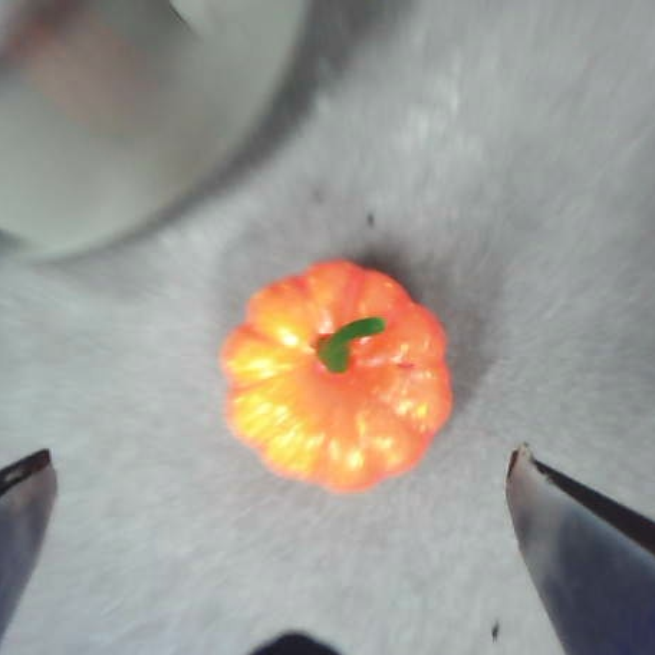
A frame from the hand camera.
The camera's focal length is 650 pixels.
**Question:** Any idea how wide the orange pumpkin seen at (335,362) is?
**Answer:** about 7.6 cm

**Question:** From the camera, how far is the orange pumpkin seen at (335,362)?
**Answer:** about 21.0 cm

